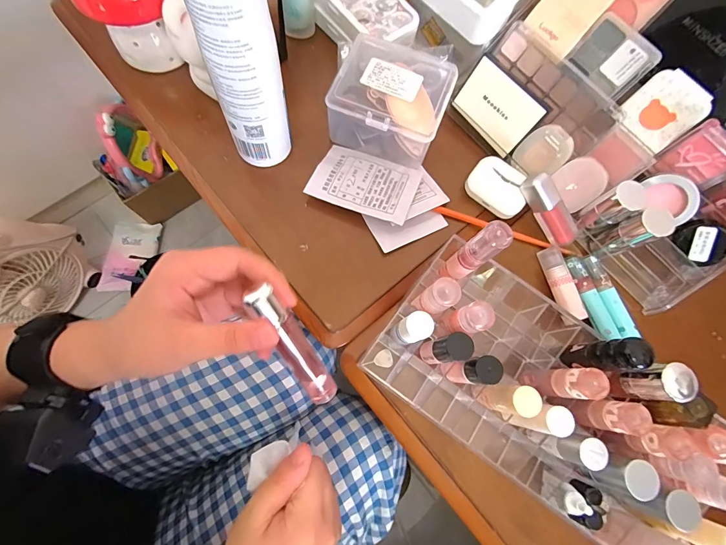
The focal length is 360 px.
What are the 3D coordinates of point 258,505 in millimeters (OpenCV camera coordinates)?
(-71, 157, 246)

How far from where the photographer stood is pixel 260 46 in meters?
0.236

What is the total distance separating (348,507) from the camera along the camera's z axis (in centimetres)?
32.8

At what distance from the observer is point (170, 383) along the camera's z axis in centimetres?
34.2

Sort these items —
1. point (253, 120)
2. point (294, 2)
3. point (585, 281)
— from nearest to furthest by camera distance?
1. point (253, 120)
2. point (585, 281)
3. point (294, 2)

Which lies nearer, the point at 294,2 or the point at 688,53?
the point at 688,53

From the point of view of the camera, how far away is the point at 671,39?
0.990 feet

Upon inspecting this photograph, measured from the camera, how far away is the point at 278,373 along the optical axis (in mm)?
338

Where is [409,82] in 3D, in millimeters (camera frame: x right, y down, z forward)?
(41, -167, 322)

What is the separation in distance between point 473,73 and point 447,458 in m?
0.346

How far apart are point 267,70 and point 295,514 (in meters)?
0.301

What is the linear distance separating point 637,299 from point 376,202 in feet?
0.872

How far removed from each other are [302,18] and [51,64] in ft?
1.357

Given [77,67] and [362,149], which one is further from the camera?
[77,67]

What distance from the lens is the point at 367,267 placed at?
0.335 meters

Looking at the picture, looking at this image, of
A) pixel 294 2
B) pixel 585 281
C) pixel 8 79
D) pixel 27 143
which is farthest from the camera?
pixel 27 143

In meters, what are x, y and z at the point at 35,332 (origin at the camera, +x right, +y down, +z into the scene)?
(-0.208, 0.038, 0.231)

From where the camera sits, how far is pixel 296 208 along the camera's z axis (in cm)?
34.6

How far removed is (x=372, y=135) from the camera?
1.174ft

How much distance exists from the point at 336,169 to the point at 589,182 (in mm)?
230

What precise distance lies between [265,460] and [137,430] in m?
0.158

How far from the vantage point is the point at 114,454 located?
345 mm

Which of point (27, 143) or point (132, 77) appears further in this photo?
point (27, 143)
